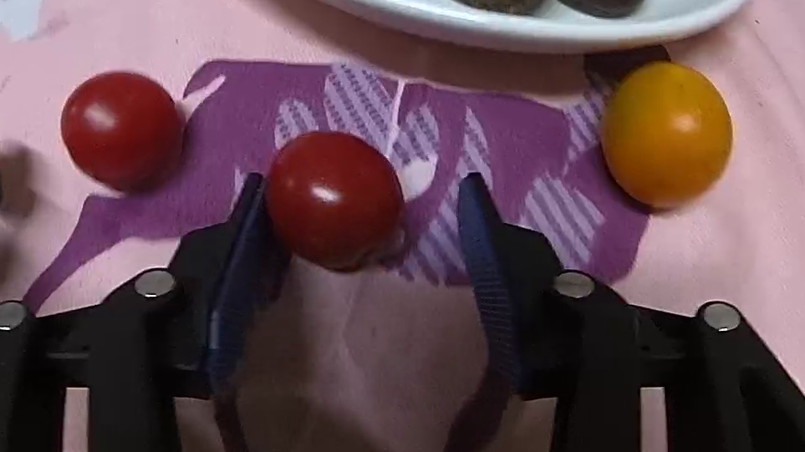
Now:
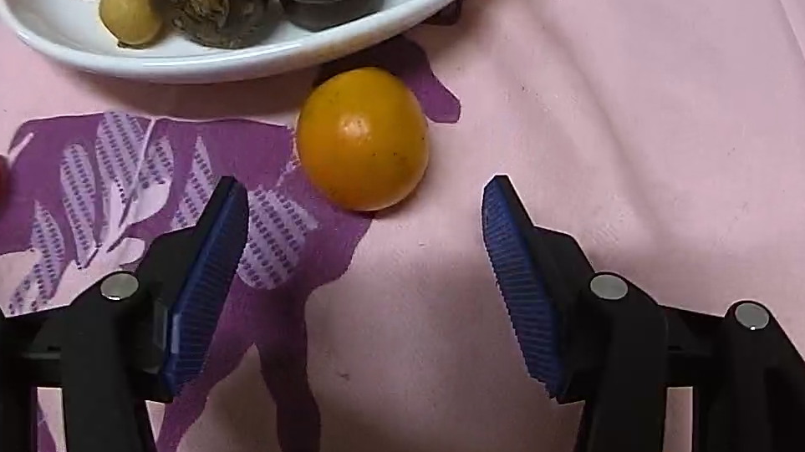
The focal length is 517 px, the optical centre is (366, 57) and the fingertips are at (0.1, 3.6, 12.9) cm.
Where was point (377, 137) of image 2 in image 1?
[703, 137]
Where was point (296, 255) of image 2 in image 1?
[586, 249]
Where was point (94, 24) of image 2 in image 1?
out of view
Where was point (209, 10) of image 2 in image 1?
out of view
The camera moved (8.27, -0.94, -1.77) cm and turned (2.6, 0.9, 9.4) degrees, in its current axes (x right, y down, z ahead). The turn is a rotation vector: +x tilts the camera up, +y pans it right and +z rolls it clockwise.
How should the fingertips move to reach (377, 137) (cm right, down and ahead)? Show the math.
In image 1: (703, 137)
Lens distortion: too large to triangulate
Depth ~ 12.4 cm
Right of the camera = (x - centre x) * depth / focal length = (377 - 366) * 12.4 / 517 = 0.3 cm
Down from the camera = (y - centre y) * depth / focal length = (137 - 57) * 12.4 / 517 = 1.9 cm
Offset = (right, down, depth) - fingertips = (0.3, 1.9, 12.4) - (0.1, 3.6, 12.9) = (0.2, -1.7, -0.5) cm
Would the fingertips close on that exact spot? maybe
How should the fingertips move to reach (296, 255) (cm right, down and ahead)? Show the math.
In image 1: (586, 249)
Lens distortion: too large to triangulate
Depth ~ 13.5 cm
Right of the camera ~ -2.0 cm
Down from the camera ~ 5.5 cm
Offset = (right, down, depth) - fingertips = (-2.0, 5.5, 13.5) - (0.1, 3.6, 12.9) = (-2.1, 1.9, 0.6) cm
Would the fingertips close on that exact spot? no
